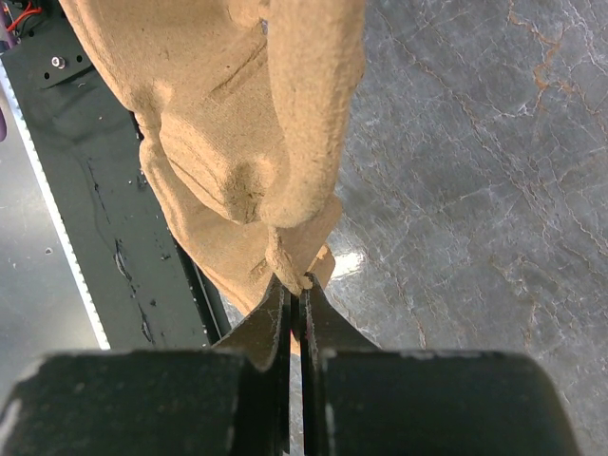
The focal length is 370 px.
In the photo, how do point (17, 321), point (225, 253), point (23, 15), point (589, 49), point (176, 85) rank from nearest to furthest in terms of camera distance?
point (176, 85) < point (225, 253) < point (589, 49) < point (23, 15) < point (17, 321)

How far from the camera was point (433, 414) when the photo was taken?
1.21 inches

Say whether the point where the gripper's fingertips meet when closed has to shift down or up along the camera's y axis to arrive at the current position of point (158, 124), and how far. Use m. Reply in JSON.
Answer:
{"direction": "up", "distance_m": 0.058}

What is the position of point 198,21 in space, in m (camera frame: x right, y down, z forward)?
(-0.034, -0.067, 0.120)

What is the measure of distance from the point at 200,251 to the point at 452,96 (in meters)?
0.213

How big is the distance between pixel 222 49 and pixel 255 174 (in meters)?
0.044

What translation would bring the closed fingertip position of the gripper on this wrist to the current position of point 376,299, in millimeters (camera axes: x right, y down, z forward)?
(64, 39, 164)

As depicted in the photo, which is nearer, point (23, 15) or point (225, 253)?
point (225, 253)

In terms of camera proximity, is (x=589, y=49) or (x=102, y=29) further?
(x=589, y=49)

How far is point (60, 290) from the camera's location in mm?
391

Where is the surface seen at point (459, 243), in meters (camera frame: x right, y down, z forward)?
(0.123, 0.012, 0.290)

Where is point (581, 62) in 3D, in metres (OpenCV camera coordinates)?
(0.192, -0.114, 0.252)

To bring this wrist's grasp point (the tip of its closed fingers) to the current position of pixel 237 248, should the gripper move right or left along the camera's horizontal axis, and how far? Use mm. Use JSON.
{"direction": "left", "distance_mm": 33}

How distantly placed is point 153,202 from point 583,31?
1.186 feet

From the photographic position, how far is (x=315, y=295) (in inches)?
4.55

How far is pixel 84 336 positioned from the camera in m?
0.393

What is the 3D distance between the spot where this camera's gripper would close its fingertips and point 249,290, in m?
0.052

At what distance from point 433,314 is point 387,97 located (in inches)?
7.00

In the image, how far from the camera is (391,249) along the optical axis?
0.995 feet

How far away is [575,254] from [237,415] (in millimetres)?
316

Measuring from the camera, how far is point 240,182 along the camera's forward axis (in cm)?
10.8

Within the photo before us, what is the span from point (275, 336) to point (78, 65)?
1.192 ft

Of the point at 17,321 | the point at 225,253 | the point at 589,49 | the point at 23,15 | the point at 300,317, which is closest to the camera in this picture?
the point at 300,317

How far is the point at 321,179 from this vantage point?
7.3 cm

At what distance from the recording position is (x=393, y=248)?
30.3cm

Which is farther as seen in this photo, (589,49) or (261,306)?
(589,49)

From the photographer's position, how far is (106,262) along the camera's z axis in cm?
36.9
